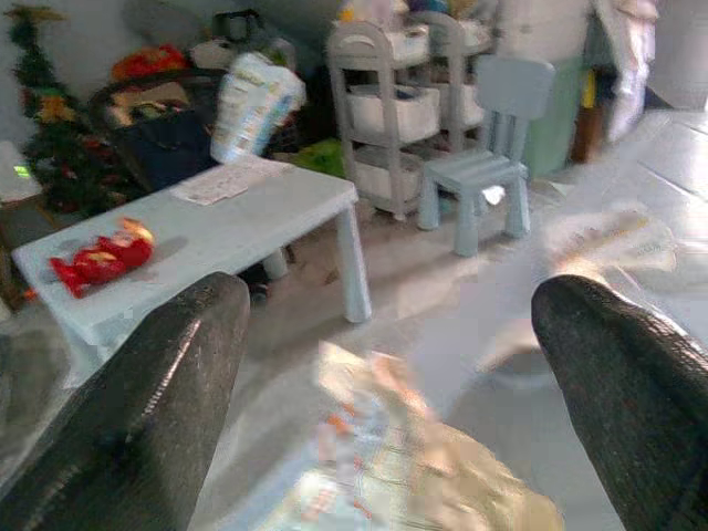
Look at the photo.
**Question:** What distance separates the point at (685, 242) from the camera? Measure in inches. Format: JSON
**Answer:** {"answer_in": 11.3}

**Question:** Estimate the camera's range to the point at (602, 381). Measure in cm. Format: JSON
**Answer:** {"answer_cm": 7.7}

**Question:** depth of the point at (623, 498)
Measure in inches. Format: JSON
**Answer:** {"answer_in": 2.9}

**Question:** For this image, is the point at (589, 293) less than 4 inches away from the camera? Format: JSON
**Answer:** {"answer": true}

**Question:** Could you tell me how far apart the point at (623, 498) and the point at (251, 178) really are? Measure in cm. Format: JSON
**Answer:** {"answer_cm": 124.5}

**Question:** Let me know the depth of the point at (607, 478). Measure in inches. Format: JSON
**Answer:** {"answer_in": 3.1}

